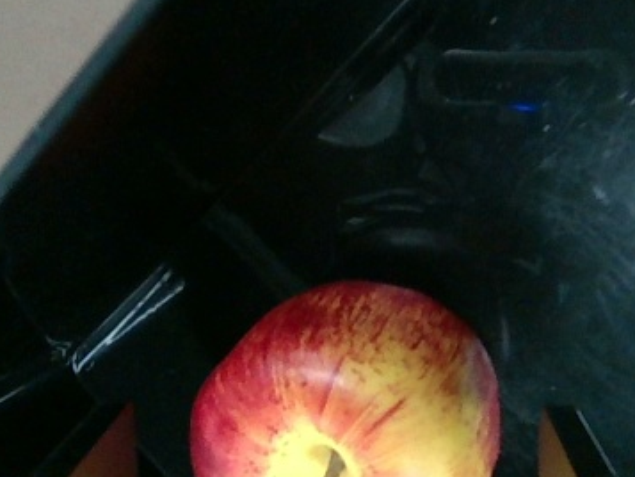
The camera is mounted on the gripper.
In the wrist cam view, is the apple up or down from where the gripper points, and by how much?
Answer: up: 13 millimeters
For alignment with the apple, what lateral step should the arm take?
Answer: right: 3 millimeters
